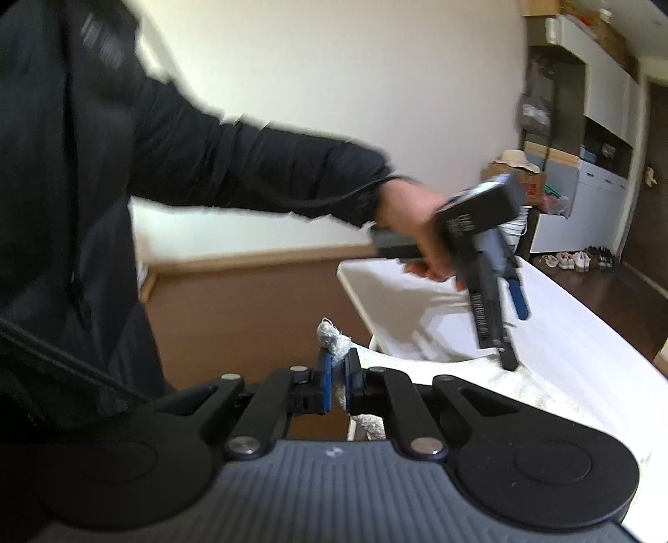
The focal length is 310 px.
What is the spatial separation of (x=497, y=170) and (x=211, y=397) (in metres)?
2.12

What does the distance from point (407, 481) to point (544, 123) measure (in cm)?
250.7

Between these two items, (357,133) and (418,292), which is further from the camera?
(357,133)

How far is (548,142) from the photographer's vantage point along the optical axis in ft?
6.03

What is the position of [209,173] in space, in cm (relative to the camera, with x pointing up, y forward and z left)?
(11.5, 29.4, 13.3)

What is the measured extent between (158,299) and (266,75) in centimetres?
131.2

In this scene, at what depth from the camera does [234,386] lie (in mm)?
84

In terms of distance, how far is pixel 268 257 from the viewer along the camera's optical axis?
6.035 feet

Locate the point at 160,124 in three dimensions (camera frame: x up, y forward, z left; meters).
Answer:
(0.149, 0.232, 0.166)

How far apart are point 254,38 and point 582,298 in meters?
2.55

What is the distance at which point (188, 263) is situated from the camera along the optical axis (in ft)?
5.64

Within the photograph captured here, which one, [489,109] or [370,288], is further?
[489,109]

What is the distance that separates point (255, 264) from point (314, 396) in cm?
181.7

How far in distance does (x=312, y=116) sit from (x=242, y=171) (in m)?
1.42

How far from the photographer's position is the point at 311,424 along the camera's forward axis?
3.044 feet

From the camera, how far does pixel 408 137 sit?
65.89 inches

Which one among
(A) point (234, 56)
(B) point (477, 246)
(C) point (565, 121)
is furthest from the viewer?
(C) point (565, 121)

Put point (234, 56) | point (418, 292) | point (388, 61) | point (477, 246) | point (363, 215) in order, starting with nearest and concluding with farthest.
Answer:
1. point (477, 246)
2. point (363, 215)
3. point (418, 292)
4. point (234, 56)
5. point (388, 61)

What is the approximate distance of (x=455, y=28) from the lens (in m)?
1.33

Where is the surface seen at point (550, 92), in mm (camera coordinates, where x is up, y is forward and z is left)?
(1460, 1623, -1648)

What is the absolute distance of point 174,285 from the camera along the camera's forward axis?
1.60 m

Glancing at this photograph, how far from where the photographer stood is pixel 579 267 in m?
1.96

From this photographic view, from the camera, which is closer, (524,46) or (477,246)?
(477,246)
